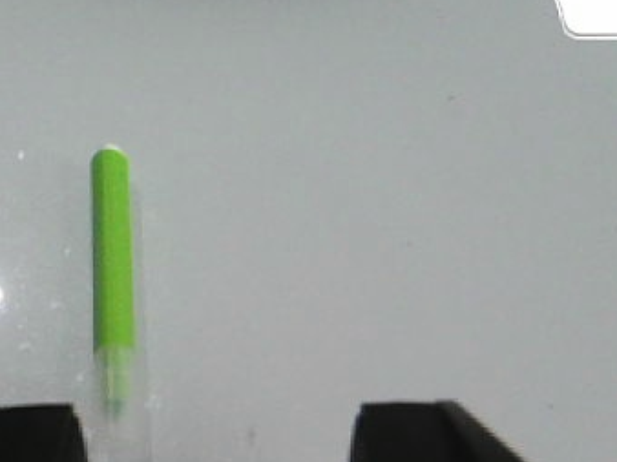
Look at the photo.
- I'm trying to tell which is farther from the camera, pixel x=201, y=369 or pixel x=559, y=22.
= pixel x=559, y=22
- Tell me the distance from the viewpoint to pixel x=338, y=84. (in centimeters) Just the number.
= 42.0
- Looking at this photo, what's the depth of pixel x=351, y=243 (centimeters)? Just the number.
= 37.0
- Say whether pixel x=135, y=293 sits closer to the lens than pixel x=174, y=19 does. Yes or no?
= yes
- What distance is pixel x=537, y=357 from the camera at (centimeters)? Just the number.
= 34.7
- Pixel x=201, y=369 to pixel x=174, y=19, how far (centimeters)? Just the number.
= 19.0
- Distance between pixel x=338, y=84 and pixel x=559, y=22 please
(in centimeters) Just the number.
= 11.4
